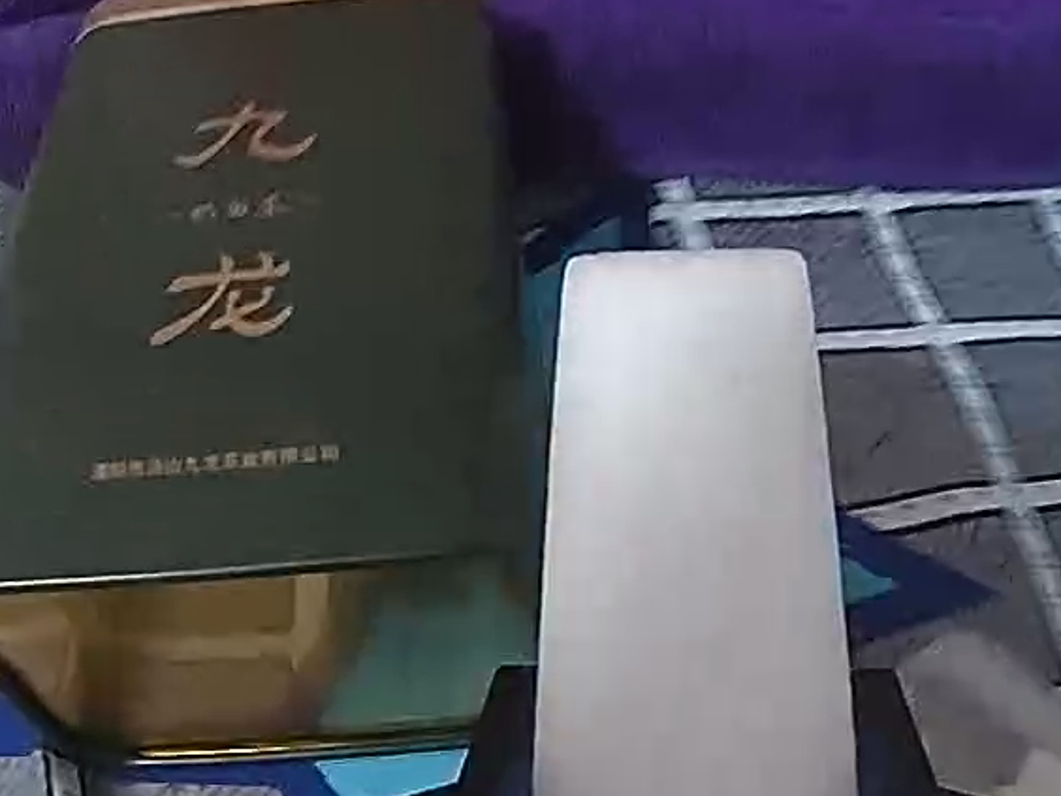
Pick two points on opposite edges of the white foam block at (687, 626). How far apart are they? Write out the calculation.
Real size ≈ 2.9 cm
Endpoints: (540, 629), (843, 624)
Size in pixels = sqrt((843 - 540)^2 + (629 - 624)^2) = 303 px
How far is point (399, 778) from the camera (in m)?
0.17
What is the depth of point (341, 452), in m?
0.13
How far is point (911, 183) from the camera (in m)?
0.25
